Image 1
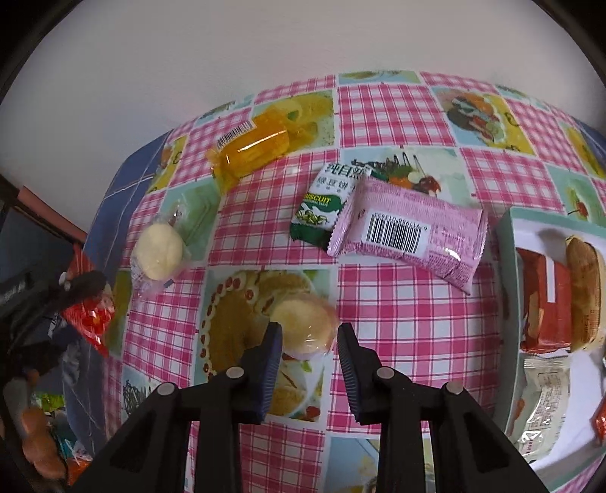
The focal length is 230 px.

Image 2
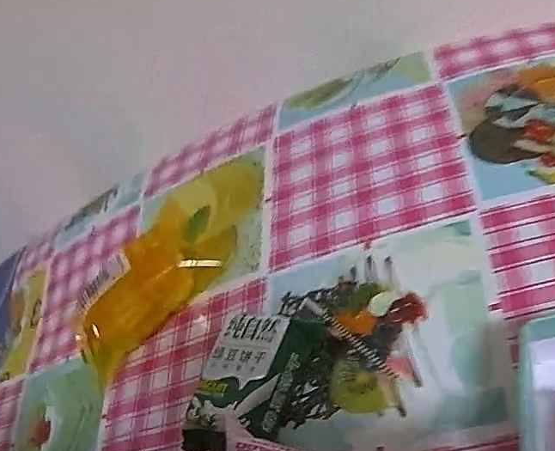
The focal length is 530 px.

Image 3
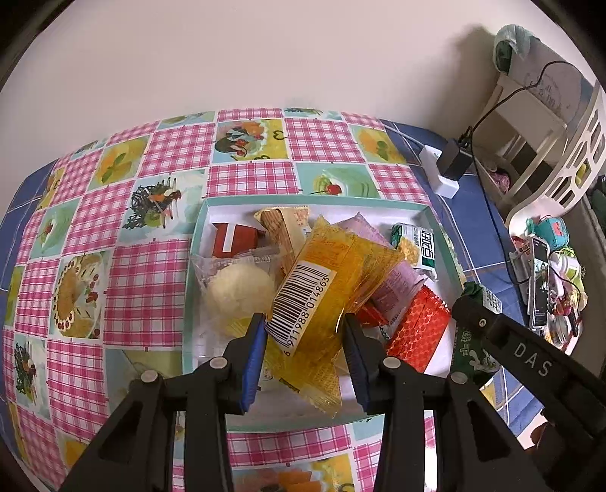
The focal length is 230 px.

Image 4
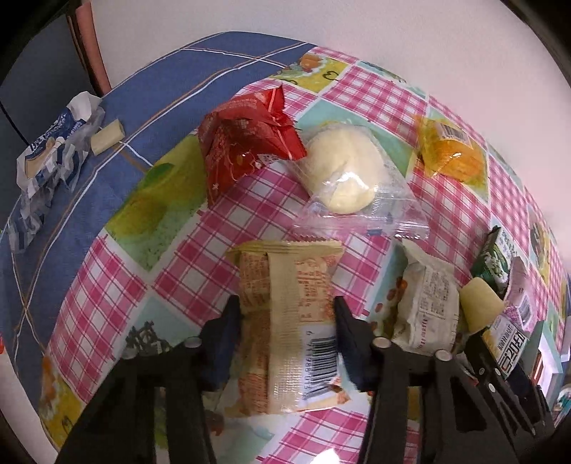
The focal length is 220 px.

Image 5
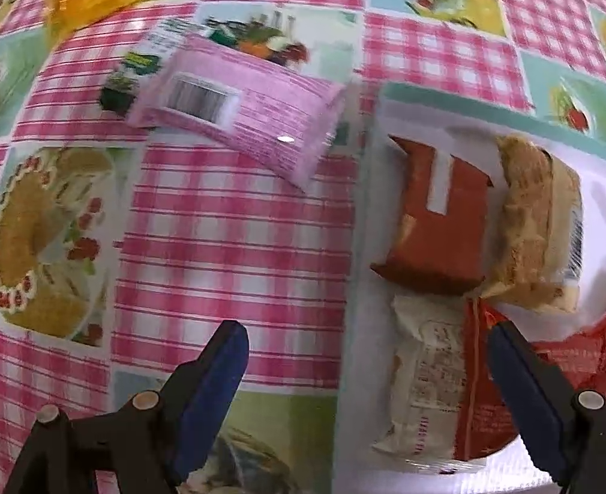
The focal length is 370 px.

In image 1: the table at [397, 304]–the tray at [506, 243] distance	9.5 cm
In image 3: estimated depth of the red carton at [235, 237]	22.3 cm
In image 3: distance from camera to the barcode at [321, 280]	10.9 cm
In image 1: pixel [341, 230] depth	15.1 cm
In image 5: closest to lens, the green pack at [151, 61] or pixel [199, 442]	pixel [199, 442]
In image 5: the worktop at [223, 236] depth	18.6 cm
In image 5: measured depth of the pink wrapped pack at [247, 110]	16.6 cm
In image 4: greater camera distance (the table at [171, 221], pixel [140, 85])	pixel [140, 85]
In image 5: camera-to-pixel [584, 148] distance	18.2 cm
